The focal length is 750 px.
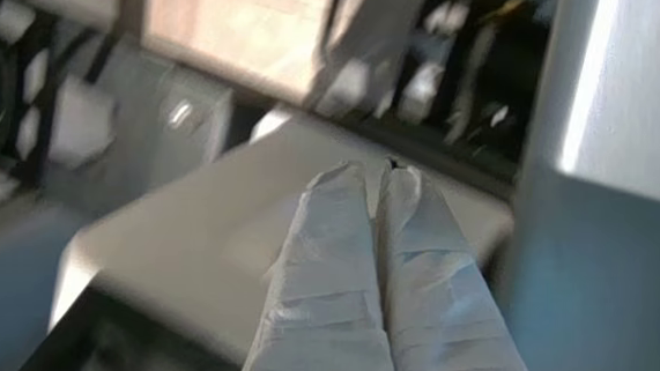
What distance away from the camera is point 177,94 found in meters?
0.460

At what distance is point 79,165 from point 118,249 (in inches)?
10.08

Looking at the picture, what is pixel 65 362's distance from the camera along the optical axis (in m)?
0.255

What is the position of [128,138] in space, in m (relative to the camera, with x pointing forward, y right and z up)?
(0.485, -0.132, 0.031)

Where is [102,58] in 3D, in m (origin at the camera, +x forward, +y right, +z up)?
(0.469, -0.144, 0.080)

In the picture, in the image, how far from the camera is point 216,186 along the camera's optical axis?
338 millimetres

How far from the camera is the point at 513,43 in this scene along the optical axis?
3.269 ft

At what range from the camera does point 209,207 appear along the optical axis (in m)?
0.319

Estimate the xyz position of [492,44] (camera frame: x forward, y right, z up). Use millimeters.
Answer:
(1009, 214, 185)

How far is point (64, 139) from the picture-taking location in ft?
1.661

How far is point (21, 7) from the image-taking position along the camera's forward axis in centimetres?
48.5

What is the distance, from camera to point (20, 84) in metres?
0.499

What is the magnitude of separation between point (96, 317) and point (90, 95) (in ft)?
0.855

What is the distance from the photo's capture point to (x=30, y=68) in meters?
0.491
